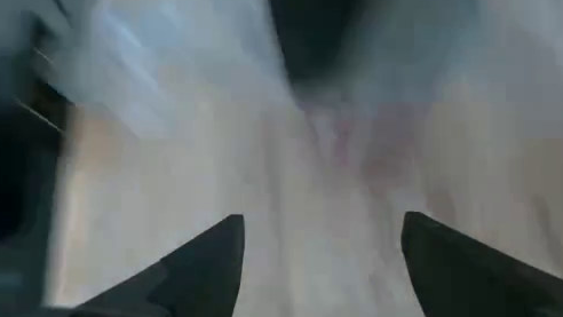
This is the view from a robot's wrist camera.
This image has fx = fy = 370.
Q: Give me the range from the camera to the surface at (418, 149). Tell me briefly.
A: 24.8 cm, roughly.
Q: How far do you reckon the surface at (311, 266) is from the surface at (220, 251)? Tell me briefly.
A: Close to 14.9 cm.
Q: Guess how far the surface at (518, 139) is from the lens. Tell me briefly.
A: I'd say 24.7 cm.
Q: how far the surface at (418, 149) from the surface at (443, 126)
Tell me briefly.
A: 2.6 cm
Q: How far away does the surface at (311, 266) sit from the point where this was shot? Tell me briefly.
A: Roughly 21.8 cm from the viewpoint.
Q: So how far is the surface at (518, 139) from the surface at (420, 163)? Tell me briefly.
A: They're about 7.1 cm apart.
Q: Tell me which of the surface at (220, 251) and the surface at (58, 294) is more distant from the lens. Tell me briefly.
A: That's the surface at (58, 294).
